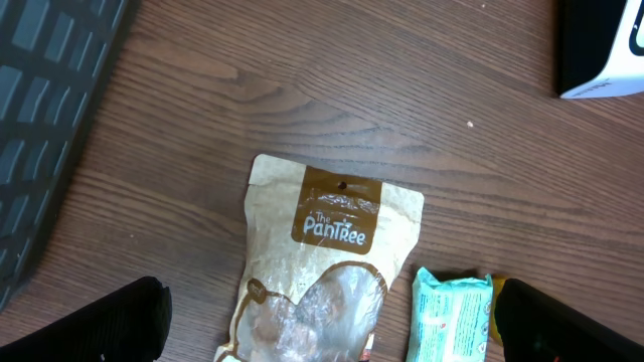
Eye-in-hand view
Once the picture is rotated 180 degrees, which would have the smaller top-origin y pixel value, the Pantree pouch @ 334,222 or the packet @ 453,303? the packet
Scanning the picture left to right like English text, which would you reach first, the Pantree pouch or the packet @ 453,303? the Pantree pouch
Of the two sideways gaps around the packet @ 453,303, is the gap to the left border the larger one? yes
